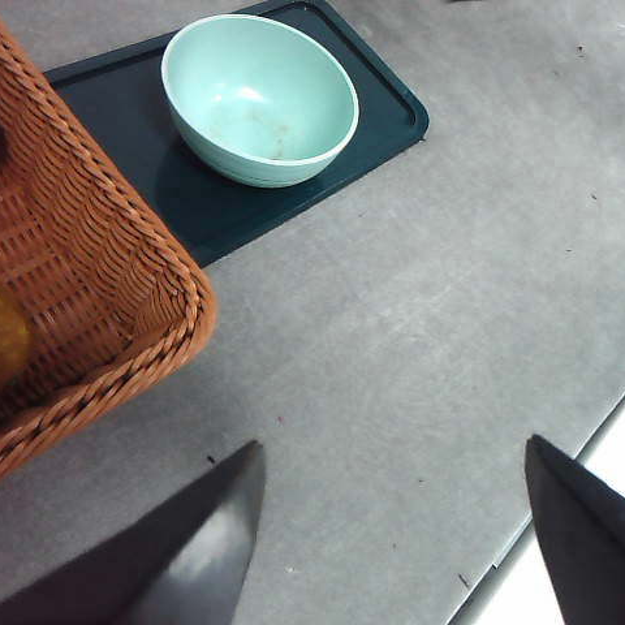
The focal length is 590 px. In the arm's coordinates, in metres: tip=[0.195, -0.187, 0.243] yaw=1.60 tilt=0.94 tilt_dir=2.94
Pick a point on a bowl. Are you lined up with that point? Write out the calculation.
Bowl: at (264, 104)
Going straight down, the gripper lands at: (270, 584)
Error right in the picture ≈ -0.042 m
Error up in the picture ≈ 0.314 m
Picture right, in the arm's axes = (cos(yaw), sin(yaw)) = (cos(1.60), sin(1.60)) = (-0.029, 1.000)
Picture up, in the arm's axes = (-sin(yaw), cos(yaw)) = (-1.000, -0.029)
Move = error right × picture right + error up × picture up = -0.042 × (-0.029, 1.000) + 0.314 × (-1.000, -0.029) = (-0.313, -0.051) m
New position = tip + move = (0.195, -0.187) + (-0.313, -0.051) = (-0.118, -0.238) m
Distance to move = √((-0.313)² + (-0.051)²) = 0.317 m
Lined up (within 0.02 m)? 0.317 ≥ 0.02, so no
